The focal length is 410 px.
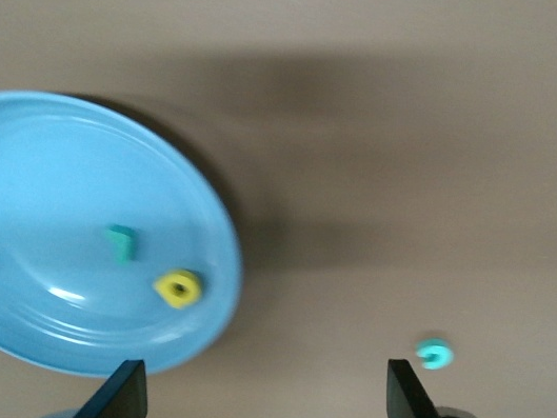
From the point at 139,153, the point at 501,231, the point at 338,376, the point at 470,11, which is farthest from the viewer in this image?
the point at 338,376

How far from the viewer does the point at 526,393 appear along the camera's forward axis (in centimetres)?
32.7

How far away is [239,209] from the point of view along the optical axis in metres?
0.26

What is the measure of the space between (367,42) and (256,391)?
0.27 m

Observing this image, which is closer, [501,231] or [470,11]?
[470,11]

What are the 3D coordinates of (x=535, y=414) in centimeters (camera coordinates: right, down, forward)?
(22.2, 17.8, 34.0)

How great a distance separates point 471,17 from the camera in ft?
0.67

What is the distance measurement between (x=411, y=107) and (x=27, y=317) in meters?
0.29

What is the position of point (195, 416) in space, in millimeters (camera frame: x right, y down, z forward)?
(-71, 179, 350)

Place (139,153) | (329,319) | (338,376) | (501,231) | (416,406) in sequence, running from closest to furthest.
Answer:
(416,406) → (139,153) → (501,231) → (329,319) → (338,376)

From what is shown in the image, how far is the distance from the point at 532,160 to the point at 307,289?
0.533 ft

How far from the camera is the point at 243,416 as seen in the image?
0.35 m

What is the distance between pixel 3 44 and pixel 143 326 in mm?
192

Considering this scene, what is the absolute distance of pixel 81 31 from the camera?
8.38 inches

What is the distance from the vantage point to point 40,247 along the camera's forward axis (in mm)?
269

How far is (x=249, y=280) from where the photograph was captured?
282mm

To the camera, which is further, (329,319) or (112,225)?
(329,319)

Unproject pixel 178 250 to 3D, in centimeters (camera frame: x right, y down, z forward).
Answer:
(-6.4, 2.7, 26.6)

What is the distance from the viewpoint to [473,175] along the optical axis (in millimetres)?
241

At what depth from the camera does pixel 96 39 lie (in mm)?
214

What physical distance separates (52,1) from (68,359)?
23.0cm

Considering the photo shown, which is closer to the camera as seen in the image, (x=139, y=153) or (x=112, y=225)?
(x=139, y=153)

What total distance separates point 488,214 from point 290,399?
216 mm
